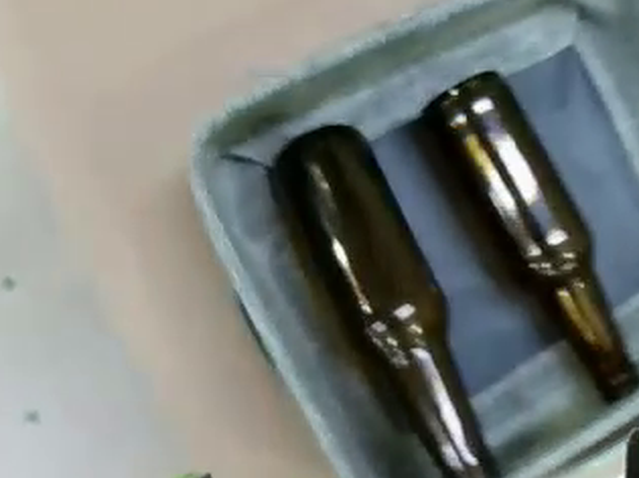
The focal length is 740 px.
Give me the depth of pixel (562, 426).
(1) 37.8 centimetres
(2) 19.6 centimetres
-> 1
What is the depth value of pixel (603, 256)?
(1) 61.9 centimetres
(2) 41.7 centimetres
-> 2
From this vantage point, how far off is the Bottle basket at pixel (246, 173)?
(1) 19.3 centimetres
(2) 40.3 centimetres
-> 2
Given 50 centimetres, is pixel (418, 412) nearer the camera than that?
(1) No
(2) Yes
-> 2
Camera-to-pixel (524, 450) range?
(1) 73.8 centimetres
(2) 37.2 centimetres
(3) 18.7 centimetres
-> 2
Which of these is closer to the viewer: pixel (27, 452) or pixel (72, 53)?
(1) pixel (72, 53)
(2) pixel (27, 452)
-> 1
